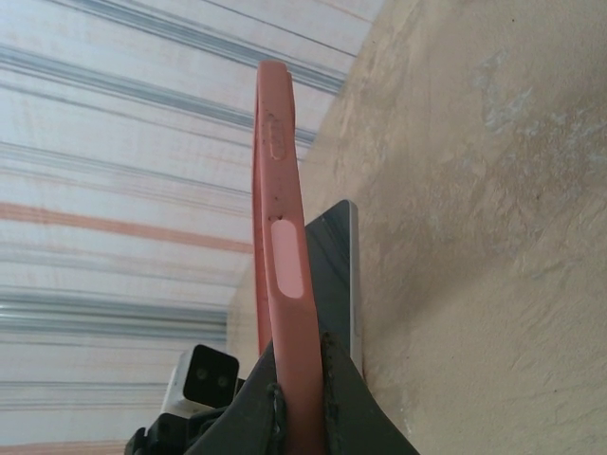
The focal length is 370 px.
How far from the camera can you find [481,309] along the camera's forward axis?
0.209 meters

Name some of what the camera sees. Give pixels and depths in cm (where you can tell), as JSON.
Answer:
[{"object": "phone", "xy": [334, 275]}, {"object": "case", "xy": [283, 256], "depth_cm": 8.3}]

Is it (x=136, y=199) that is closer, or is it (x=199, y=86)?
(x=199, y=86)

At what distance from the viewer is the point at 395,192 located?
30.7cm

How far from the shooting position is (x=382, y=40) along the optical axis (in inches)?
14.53

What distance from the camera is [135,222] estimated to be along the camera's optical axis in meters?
0.611

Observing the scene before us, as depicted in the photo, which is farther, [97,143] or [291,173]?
[97,143]

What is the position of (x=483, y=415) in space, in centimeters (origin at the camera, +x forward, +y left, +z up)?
(19.7, -9.7, -10.1)

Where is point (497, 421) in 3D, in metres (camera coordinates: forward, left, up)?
(0.189, -0.100, -0.100)

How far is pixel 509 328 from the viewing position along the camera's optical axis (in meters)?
0.191

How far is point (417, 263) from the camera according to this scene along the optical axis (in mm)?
267

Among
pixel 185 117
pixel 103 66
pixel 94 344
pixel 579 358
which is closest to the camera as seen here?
pixel 579 358

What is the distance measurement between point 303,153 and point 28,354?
666mm

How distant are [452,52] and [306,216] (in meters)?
0.264

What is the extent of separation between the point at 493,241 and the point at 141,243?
23.29 inches

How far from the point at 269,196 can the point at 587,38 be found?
0.611 ft

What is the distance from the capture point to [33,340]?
2.407 feet

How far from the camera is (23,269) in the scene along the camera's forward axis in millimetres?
679
